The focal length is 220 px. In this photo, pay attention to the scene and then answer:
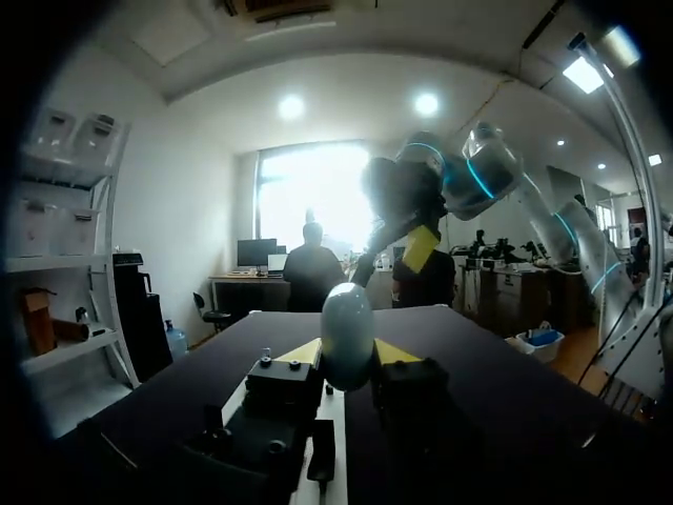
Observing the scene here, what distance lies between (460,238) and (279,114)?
2815 mm

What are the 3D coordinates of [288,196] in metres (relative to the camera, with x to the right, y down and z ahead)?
(-0.778, -0.827, 2.847)

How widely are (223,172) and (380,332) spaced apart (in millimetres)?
2920

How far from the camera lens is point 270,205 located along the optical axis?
2.863 metres

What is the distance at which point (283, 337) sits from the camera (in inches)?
19.52

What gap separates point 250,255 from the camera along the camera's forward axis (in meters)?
2.517

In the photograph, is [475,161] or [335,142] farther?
[335,142]

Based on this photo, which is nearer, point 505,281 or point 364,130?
point 505,281

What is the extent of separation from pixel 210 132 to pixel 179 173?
73.6 cm

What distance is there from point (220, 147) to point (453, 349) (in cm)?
314.4

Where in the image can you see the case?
(347, 335)

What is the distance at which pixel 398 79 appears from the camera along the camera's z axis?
5.103 ft

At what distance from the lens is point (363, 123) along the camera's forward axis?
2.359 m

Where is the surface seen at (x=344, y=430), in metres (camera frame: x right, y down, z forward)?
(-0.002, 0.190, 0.188)

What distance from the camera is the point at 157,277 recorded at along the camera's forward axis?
4.783 feet

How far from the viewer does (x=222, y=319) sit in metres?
1.698

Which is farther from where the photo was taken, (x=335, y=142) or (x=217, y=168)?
(x=335, y=142)

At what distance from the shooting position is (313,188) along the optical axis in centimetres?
282.4
